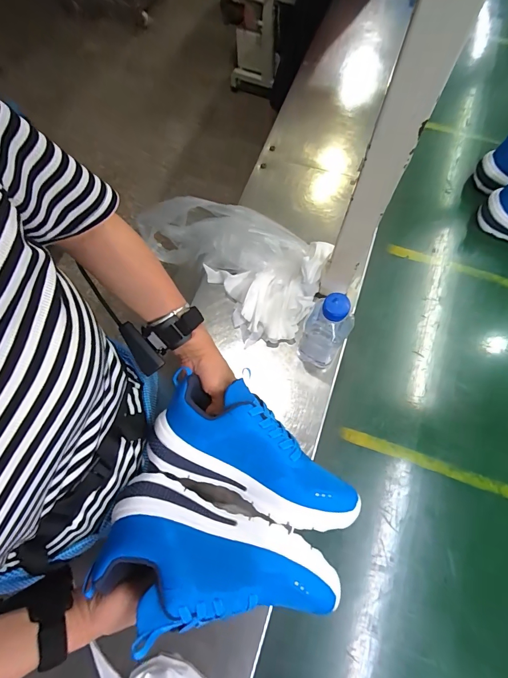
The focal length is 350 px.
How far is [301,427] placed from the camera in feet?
1.71

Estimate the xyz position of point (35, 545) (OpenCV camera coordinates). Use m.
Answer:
(-0.205, 0.194, 0.327)

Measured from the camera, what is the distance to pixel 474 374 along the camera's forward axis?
1.858 feet

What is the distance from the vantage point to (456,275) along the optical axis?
0.63 m

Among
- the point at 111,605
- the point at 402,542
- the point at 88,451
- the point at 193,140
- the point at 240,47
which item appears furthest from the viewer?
the point at 193,140

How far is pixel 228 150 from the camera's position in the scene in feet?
5.40

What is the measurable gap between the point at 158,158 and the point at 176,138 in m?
0.14

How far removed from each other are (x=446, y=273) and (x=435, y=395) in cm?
22.8

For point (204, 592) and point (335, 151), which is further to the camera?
point (335, 151)

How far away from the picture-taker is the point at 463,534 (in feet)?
1.59

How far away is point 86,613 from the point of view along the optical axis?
337mm

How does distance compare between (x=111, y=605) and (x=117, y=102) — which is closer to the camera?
(x=111, y=605)

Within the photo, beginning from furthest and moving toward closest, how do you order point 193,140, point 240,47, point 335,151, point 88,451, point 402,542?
point 193,140 > point 240,47 > point 335,151 > point 402,542 > point 88,451

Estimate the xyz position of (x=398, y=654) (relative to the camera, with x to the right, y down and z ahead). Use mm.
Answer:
(185, 401, 444)

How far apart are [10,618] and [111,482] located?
0.438ft

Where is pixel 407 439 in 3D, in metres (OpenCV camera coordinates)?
(0.237, 0.155, 0.538)

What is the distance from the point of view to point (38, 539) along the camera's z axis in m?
0.33

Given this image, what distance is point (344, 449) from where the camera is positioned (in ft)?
1.74

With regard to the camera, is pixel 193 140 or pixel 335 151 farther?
pixel 193 140

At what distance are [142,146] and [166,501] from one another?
6.213 ft

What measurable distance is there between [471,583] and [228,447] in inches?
15.24

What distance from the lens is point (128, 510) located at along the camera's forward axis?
36.3 cm

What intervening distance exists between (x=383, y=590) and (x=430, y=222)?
629mm
